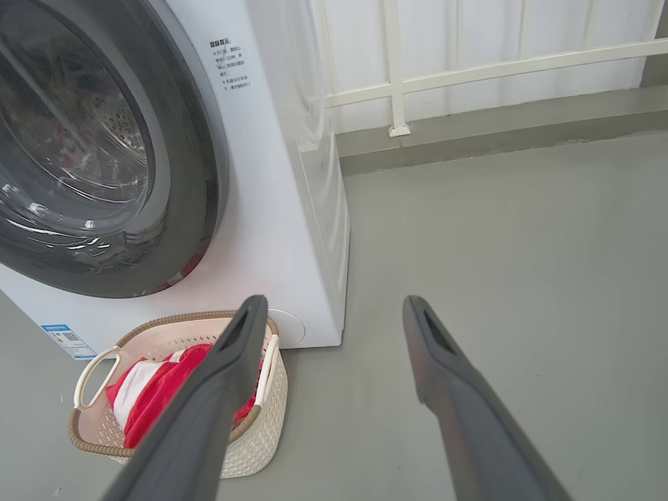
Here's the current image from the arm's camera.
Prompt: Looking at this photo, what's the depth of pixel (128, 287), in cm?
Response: 49.1

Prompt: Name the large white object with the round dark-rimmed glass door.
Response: A washing machine

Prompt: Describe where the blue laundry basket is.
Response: The basket is cream, not blue; it's in front of the washing machine.

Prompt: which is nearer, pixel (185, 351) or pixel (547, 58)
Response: pixel (185, 351)

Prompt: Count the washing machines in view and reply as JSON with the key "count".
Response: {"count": 1}

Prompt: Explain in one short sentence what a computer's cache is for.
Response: A cache keeps frequently used data close at hand so it can be accessed faster.

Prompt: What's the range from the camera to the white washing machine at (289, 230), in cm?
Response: 45.7

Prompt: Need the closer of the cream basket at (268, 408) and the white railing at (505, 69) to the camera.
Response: cream basket

